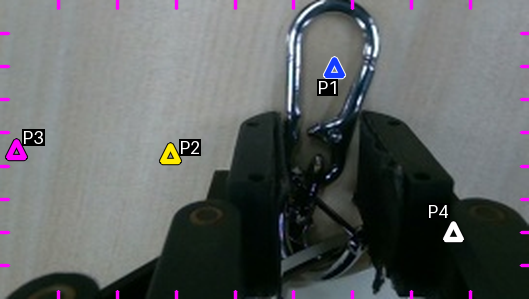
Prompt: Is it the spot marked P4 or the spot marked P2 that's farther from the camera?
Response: the spot marked P2

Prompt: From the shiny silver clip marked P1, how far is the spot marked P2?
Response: 5 centimeters

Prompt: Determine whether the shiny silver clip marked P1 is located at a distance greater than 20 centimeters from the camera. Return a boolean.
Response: false

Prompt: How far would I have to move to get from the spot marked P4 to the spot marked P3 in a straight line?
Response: 11 centimeters

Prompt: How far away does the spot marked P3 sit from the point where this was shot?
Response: 12 centimeters

